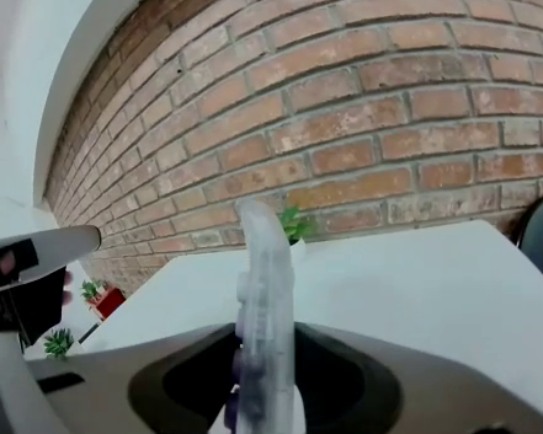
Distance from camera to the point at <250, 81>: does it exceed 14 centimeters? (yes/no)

Yes.

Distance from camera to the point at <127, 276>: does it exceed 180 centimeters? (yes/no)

No.

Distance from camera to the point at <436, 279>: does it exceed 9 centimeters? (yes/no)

Yes.

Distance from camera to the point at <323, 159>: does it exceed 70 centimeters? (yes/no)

No.

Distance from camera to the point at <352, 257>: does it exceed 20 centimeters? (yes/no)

Yes.

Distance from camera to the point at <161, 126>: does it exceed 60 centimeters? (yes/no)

No.

